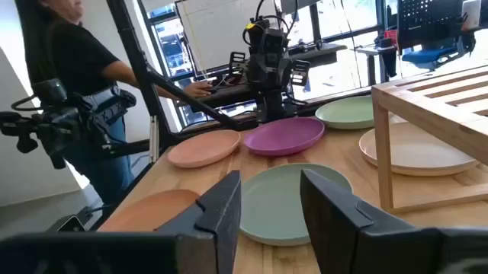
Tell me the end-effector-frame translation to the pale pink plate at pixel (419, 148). Right 29.5 centimetres; down 11.8 centimetres; forward 31.0 centimetres.
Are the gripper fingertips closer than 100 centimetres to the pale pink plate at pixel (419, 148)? Yes.
